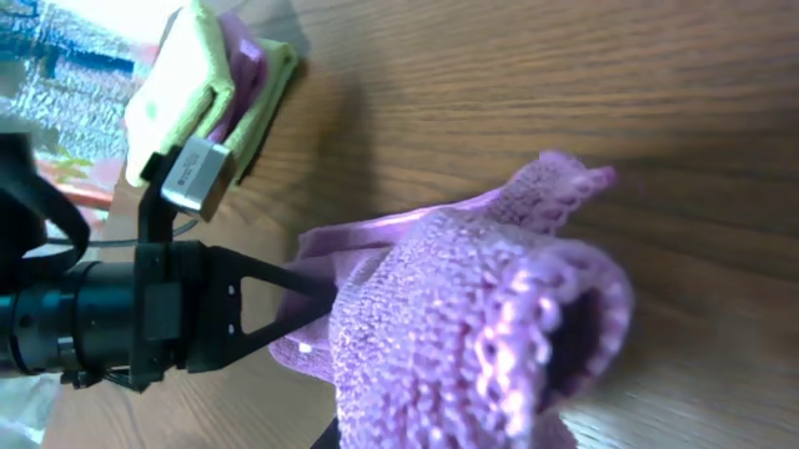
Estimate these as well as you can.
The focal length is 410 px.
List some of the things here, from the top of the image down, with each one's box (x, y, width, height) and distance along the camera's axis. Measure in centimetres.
light green towel: [125, 0, 110, 186]; 33.3 cm
light green towel: [222, 39, 76, 142]; 37.0 cm

